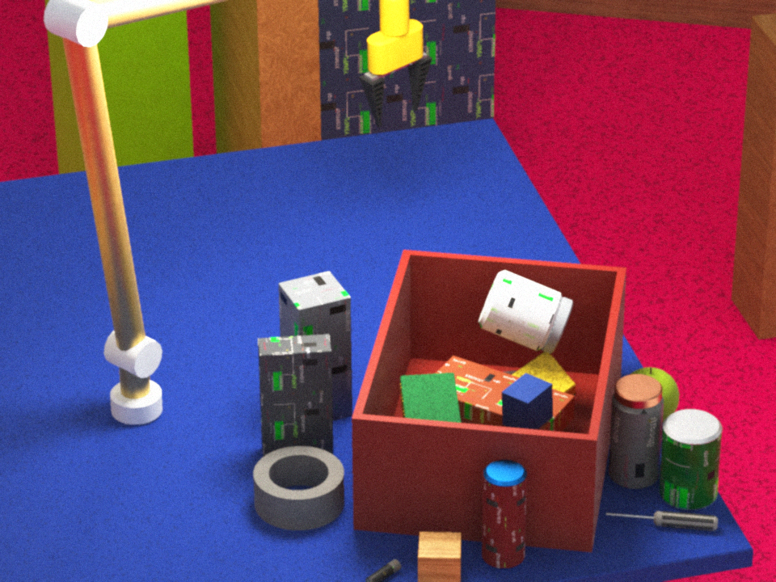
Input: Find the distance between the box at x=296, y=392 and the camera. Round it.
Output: Looking through the camera, the box at x=296, y=392 is about 11 ft away.
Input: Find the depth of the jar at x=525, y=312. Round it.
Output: From the lens, the jar at x=525, y=312 is about 11 ft away.
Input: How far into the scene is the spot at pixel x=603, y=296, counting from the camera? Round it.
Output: The spot at pixel x=603, y=296 sits 12 ft from the camera.
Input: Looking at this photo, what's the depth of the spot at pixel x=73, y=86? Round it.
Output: The distance between the camera and the spot at pixel x=73, y=86 comes out to 11 ft.
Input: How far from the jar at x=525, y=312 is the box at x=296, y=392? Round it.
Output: As the crow flies, the box at x=296, y=392 to the jar at x=525, y=312 is 1 ft.
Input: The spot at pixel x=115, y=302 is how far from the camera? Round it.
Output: The camera is separated from the spot at pixel x=115, y=302 by 11 ft.
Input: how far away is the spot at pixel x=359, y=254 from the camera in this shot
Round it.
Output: From the look of it, the spot at pixel x=359, y=254 is 13 ft from the camera.
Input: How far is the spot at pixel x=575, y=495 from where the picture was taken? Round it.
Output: The distance between the lens and the spot at pixel x=575, y=495 is 11 ft.
